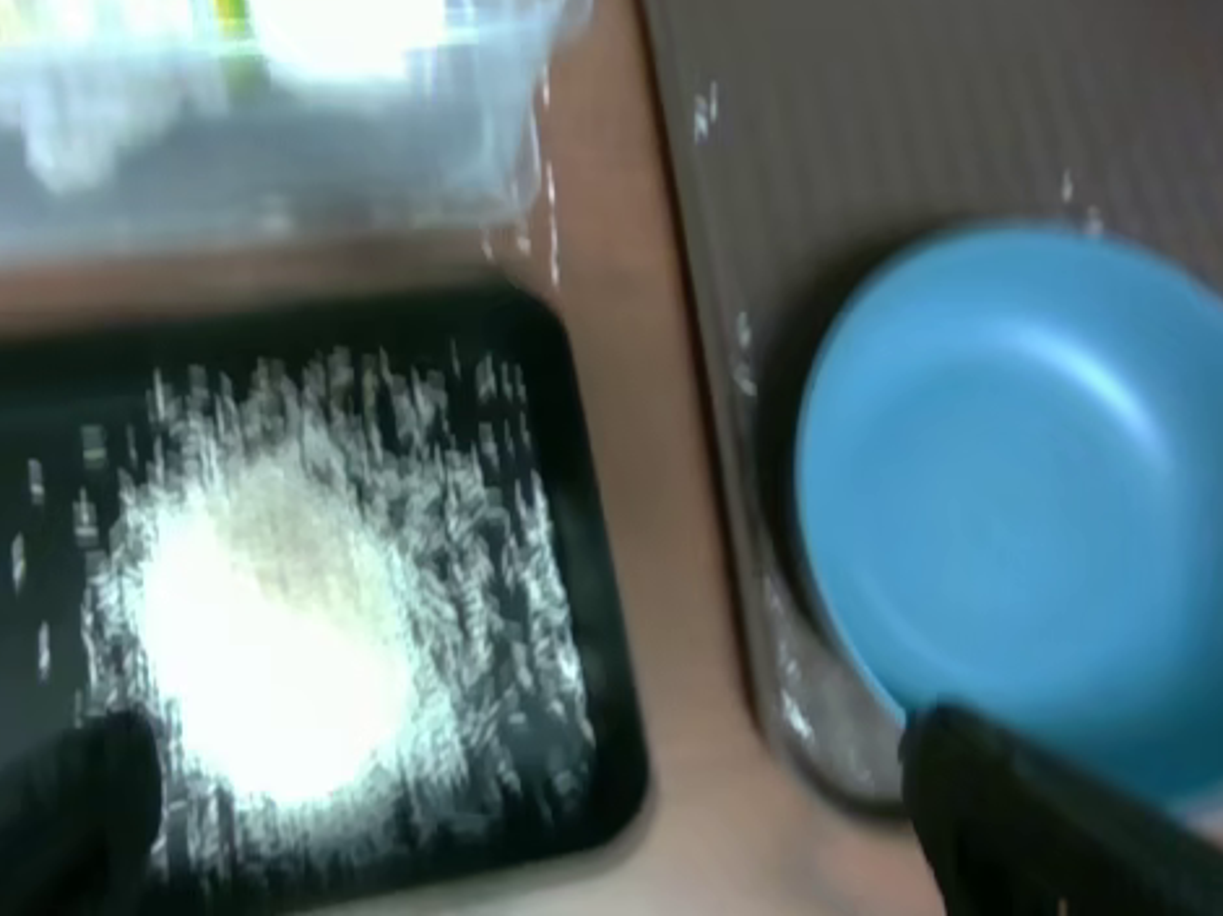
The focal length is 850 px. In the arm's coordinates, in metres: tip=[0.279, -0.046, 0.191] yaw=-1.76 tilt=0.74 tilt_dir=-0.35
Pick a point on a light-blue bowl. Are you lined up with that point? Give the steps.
Light-blue bowl: pixel (1073, 500)
Spot straight below the gripper: (439, 708)
Error right in the picture ≈ 0.246 m
Error up in the picture ≈ 0.079 m
Picture right, in the arm's axes = (cos(yaw), sin(yaw)) = (cos(-1.76), sin(-1.76)) = (-0.188, -0.982)
Picture up, in the arm's axes = (-sin(yaw), cos(yaw)) = (0.982, -0.188)
Move = error right × picture right + error up × picture up = 0.246 × (-0.188, -0.982) + 0.079 × (0.982, -0.188) = (0.031, -0.256) m
Target = tip + move = (0.279, -0.046) + (0.031, -0.256) = (0.310, -0.302) m
Distance to move = √(0.031² + (-0.256)²) = 0.258 m
Lined up (within 0.02 m)? 0.258 ≥ 0.02, so no
